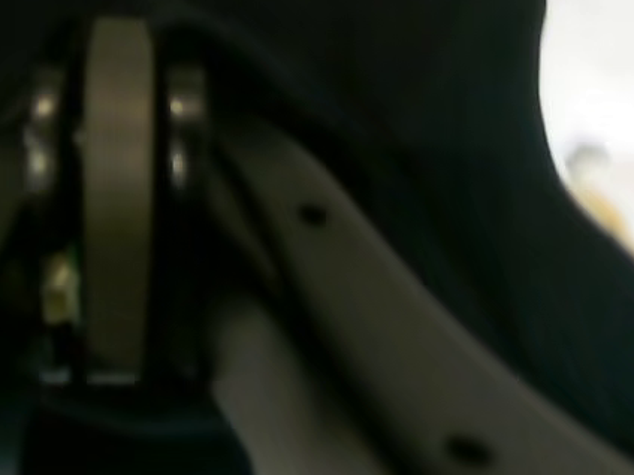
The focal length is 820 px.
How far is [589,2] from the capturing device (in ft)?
0.575

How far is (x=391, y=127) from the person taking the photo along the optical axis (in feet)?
0.547

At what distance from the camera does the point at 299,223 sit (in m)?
0.084

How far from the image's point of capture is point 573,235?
18.0 cm

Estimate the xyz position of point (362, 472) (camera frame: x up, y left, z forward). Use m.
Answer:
(-0.017, -0.003, 0.065)

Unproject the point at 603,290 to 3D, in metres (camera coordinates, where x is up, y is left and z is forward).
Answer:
(-0.010, -0.055, 0.183)

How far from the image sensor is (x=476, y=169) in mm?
170

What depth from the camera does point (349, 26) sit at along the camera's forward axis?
164 millimetres

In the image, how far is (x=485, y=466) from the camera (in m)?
0.061

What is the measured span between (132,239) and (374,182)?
8.2cm

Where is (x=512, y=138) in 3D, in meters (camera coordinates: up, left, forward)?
(0.020, -0.037, 0.172)

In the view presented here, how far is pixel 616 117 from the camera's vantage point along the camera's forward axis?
181 millimetres

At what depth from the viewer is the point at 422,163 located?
0.553 ft
